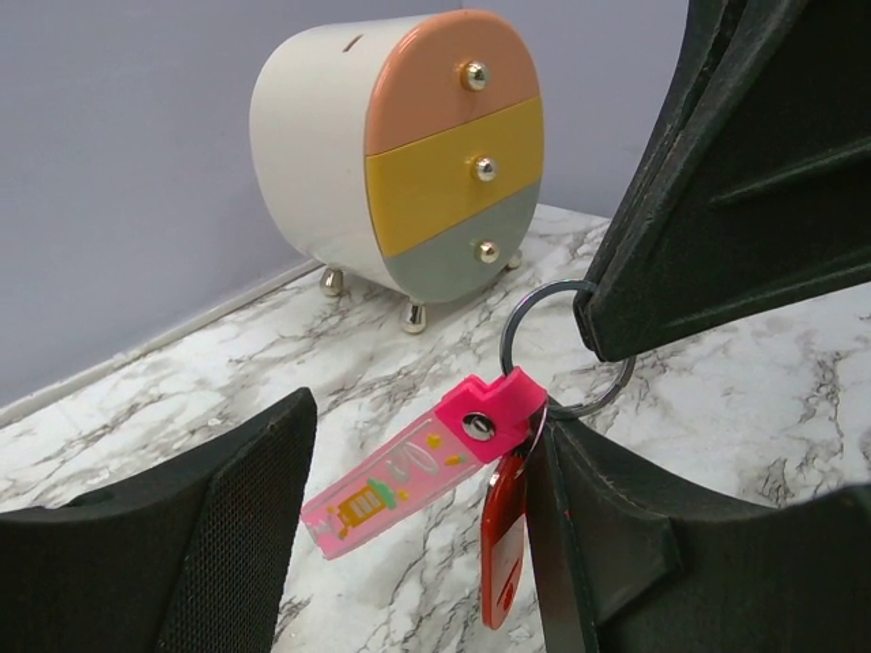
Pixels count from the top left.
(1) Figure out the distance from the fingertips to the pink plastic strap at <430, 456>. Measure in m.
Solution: approximately 0.025 meters
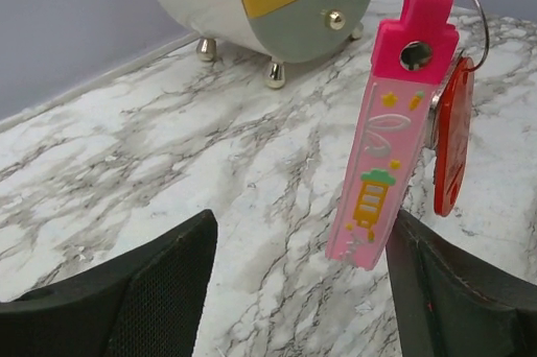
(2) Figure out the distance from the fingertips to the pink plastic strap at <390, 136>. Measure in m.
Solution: approximately 0.053 meters
